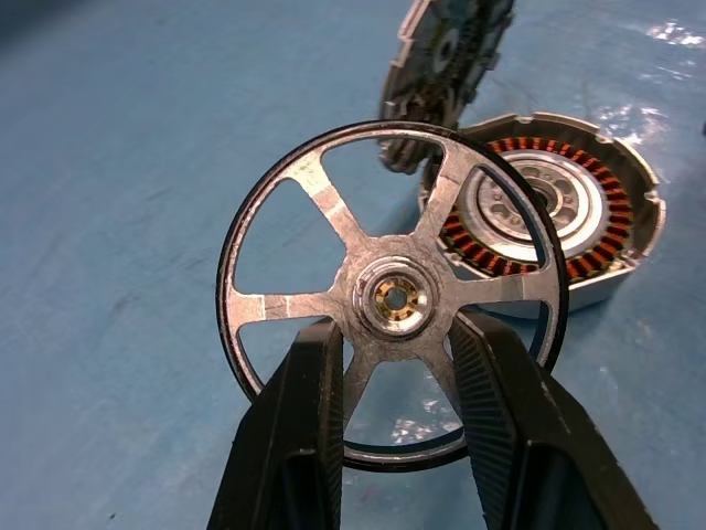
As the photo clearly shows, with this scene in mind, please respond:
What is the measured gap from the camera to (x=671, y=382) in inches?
6.36

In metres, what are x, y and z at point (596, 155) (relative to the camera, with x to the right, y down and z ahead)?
(0.105, -0.048, 0.187)

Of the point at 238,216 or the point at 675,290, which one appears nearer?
the point at 238,216

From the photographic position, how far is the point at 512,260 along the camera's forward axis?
0.545 feet

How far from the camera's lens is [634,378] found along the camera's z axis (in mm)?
163

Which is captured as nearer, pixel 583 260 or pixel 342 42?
pixel 583 260

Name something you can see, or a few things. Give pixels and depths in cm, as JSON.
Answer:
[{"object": "spoked rotor", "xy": [393, 298], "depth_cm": 9.4}]

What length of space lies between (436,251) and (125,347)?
156mm

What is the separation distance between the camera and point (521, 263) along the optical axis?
165 millimetres

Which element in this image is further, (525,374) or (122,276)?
(122,276)

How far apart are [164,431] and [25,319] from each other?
0.092 m

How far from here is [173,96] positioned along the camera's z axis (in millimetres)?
272

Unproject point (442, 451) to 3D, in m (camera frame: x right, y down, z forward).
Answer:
(0.021, 0.043, 0.100)

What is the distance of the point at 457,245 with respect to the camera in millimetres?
172

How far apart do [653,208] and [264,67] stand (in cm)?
22.8

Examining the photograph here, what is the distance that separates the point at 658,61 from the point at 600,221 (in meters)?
0.135

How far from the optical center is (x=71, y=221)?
0.745 feet

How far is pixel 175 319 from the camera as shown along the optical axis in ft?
0.633
